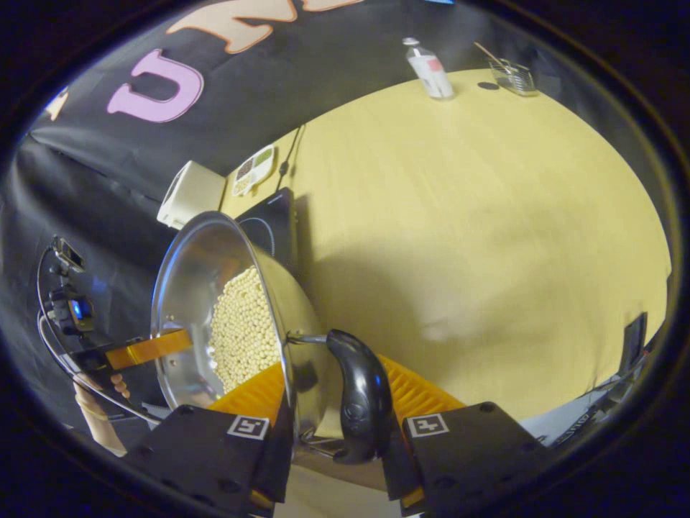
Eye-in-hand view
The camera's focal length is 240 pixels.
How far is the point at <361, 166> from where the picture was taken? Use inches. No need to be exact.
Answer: approx. 15 inches
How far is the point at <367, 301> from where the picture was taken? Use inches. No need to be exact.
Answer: approx. 12 inches
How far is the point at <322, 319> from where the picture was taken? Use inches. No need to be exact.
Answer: approx. 13 inches
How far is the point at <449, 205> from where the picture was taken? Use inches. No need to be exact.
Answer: approx. 11 inches
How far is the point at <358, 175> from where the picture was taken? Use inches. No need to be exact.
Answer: approx. 15 inches
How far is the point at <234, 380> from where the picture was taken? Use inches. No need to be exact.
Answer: approx. 9 inches
